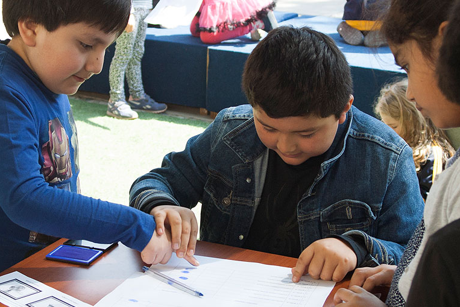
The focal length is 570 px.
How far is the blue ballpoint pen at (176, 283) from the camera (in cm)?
101.7
